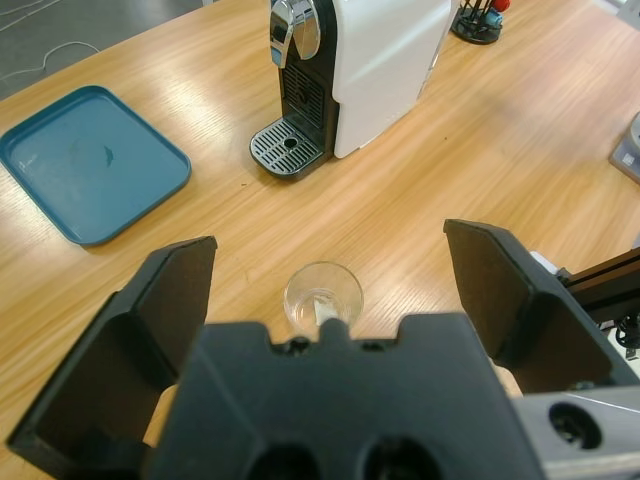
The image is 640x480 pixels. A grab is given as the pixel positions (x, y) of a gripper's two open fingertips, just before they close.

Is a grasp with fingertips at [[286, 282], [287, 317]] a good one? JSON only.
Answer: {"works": false, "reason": "too_narrow"}

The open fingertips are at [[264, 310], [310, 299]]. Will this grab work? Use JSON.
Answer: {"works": true}

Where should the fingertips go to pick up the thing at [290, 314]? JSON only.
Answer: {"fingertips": [[275, 293], [300, 296]]}

